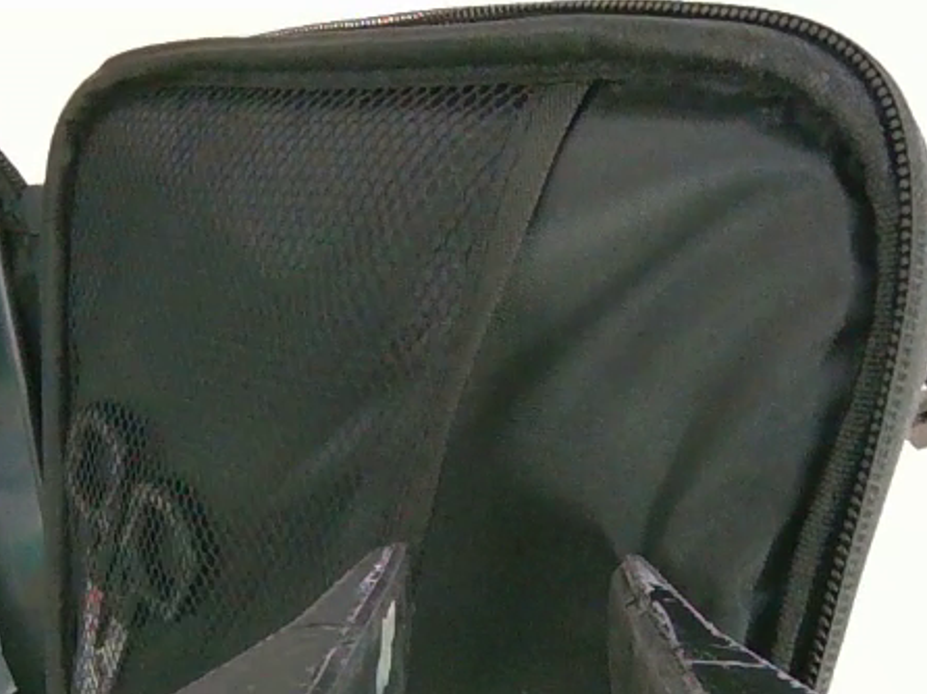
the scissors left-right relation to gripper: left
the scissors depth along approach from the jaw tips: 5 centimetres
